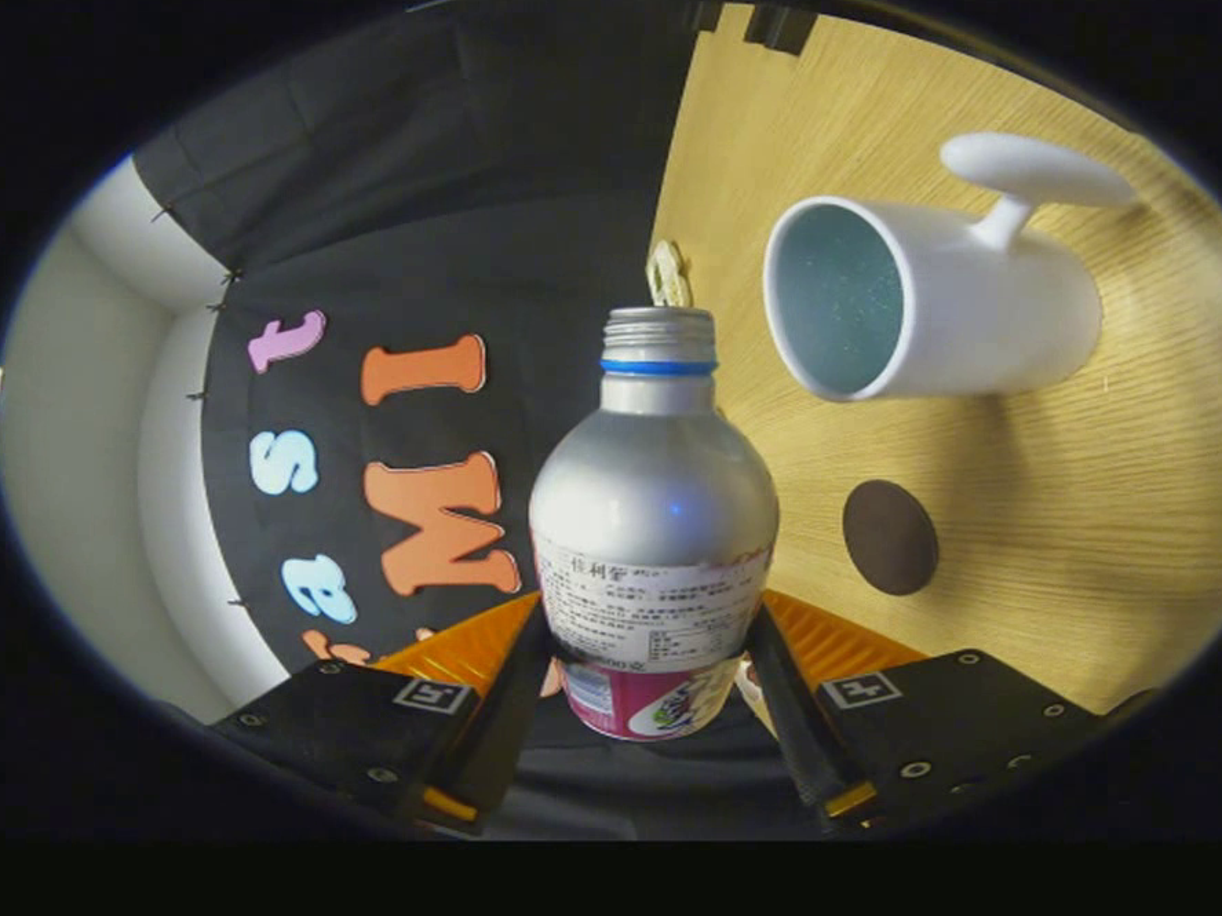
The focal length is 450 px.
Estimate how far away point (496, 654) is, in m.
0.095
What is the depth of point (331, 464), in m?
0.647
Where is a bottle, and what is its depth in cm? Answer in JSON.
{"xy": [656, 514], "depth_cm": 8.9}
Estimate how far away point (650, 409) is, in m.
0.098
